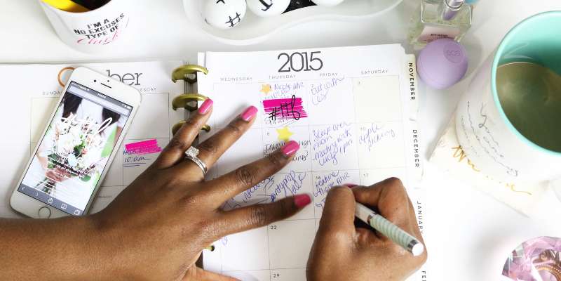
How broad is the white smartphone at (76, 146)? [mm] It measures about 64 mm.
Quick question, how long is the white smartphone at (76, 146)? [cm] around 14 cm
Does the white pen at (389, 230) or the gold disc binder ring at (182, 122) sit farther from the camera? That would be the gold disc binder ring.
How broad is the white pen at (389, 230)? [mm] It's about 10 mm across.
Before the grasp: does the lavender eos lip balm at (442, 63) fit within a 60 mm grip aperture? Yep
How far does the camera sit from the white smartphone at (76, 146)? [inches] Approximately 24 in.
